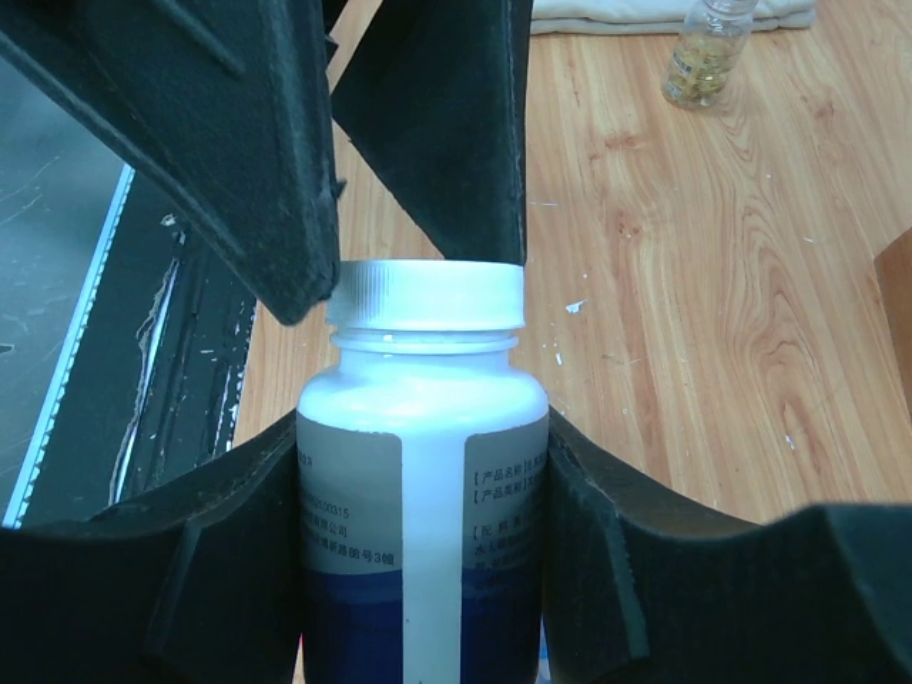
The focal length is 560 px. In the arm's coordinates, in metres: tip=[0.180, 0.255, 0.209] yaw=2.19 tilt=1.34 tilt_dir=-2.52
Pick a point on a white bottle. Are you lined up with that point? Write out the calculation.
White bottle: at (421, 485)
Going straight down, the gripper lands at: (427, 411)
Offset right in the picture ≈ 0.001 m
Offset up in the picture ≈ -0.030 m
Picture right, in the arm's axes = (cos(yaw), sin(yaw)) = (cos(2.19), sin(2.19)) = (-0.580, 0.814)
Picture up, in the arm's axes = (-sin(yaw), cos(yaw)) = (-0.814, -0.580)
Move = offset right × picture right + offset up × picture up = 0.001 × (-0.580, 0.814) + (-0.030) × (-0.814, -0.580) = (0.024, 0.018) m
New position = tip + move = (0.180, 0.255) + (0.024, 0.018) = (0.204, 0.273) m
Distance to move = √(0.024² + 0.018²) = 0.030 m
Lined up (within 0.02 m)? 0.030 ≥ 0.02, so no
